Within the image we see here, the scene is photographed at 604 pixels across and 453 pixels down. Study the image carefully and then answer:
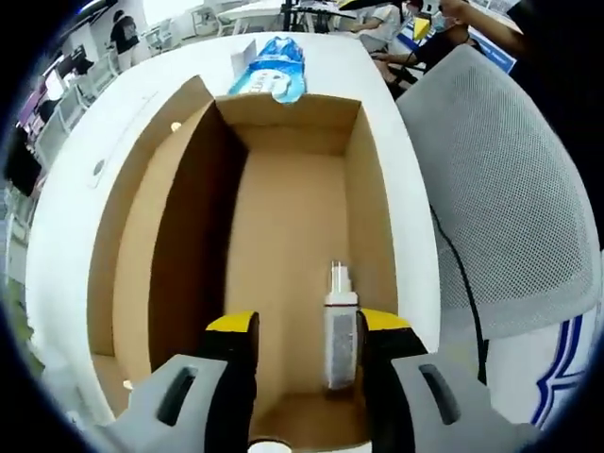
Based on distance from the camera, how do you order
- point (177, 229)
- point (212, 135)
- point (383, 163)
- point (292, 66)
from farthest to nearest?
point (292, 66) → point (383, 163) → point (212, 135) → point (177, 229)

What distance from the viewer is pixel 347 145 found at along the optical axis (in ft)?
0.732

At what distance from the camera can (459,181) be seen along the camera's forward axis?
217 mm

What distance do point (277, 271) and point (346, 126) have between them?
168mm

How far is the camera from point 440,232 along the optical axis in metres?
0.241

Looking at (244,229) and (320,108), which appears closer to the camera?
(320,108)

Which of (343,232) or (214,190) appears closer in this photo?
(214,190)

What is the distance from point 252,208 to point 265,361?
16.0 cm

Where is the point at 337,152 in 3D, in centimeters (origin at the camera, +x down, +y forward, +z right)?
(-9.1, 24.0, 3.6)

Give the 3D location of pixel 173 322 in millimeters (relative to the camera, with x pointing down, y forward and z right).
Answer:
(71, 106, -98)

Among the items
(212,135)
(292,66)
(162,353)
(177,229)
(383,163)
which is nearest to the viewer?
(162,353)

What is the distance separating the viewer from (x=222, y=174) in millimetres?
197

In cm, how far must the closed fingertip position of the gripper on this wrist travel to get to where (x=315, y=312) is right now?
6.4

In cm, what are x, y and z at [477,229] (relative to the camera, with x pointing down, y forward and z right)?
(0.7, 18.6, 21.2)

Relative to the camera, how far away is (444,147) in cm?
24.0

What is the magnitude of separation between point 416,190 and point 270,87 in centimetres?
26.7

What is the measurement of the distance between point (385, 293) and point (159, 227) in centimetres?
15.6

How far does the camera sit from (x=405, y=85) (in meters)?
0.711

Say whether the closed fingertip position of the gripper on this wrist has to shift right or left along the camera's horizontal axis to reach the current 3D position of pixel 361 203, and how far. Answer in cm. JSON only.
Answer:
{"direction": "right", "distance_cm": 5.0}

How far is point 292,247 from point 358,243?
0.065 metres

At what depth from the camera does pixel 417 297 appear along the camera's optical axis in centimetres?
19.2

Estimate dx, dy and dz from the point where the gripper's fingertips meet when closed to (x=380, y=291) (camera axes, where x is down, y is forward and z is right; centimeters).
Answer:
(-0.4, 0.2, 5.2)

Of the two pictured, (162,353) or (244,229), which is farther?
(244,229)

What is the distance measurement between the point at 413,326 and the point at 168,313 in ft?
0.771

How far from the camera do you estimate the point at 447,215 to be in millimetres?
232

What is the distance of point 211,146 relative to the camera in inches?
6.65

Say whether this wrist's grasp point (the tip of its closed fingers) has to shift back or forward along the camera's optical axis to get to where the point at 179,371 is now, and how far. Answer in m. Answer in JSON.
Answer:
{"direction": "back", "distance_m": 0.079}
